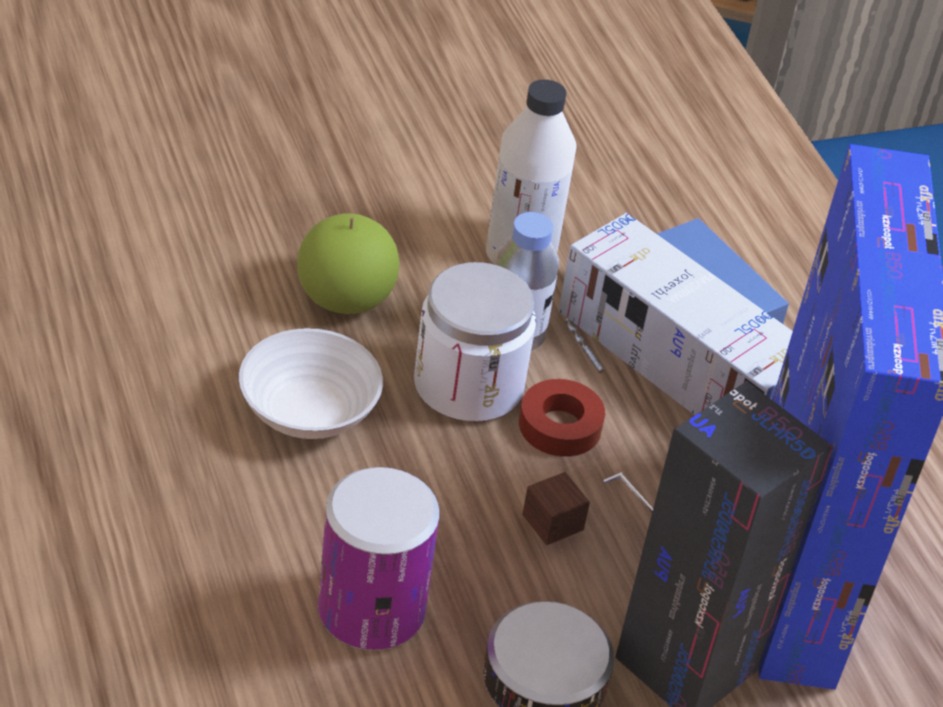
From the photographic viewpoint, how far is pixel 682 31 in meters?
1.897

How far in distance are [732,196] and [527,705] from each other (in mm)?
605

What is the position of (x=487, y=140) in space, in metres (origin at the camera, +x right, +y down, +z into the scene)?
(0.014, -0.189, 1.743)

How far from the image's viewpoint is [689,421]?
1.192 m

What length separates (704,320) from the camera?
149.4 cm

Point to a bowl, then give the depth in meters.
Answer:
(310, 382), 1.499 meters

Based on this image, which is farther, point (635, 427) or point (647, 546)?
point (635, 427)

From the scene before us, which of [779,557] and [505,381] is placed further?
[505,381]

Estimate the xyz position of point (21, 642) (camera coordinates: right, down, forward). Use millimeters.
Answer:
(-299, 192, 1303)

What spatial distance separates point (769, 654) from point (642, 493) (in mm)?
181

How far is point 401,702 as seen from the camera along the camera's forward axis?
1301 mm

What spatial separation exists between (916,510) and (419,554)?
422mm

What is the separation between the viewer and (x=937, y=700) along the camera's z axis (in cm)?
134.9

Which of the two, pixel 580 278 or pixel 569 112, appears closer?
pixel 580 278

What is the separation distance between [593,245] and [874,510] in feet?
1.320

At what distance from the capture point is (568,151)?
5.075ft

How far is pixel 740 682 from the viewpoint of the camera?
133.7 centimetres

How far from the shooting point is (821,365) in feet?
4.193
